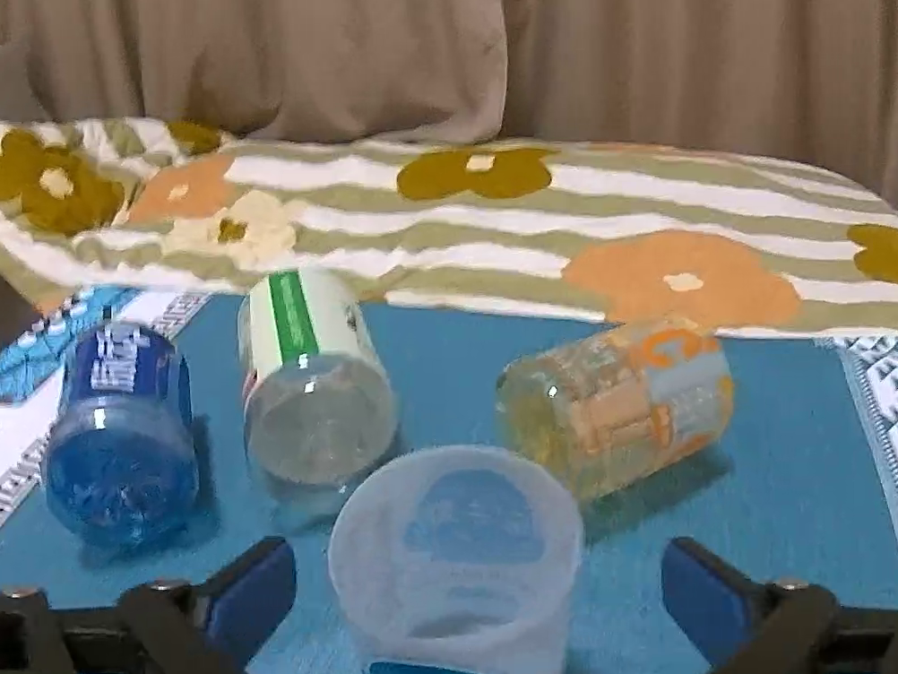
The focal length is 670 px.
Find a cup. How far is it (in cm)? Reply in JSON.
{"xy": [456, 551], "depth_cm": 16.8}
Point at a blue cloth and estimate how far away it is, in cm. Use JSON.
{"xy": [790, 495], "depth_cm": 25.4}
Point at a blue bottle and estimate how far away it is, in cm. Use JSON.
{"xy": [123, 474], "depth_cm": 22.7}
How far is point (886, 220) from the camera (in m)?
0.939
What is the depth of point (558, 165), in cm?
106.0
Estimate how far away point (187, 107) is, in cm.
143.8
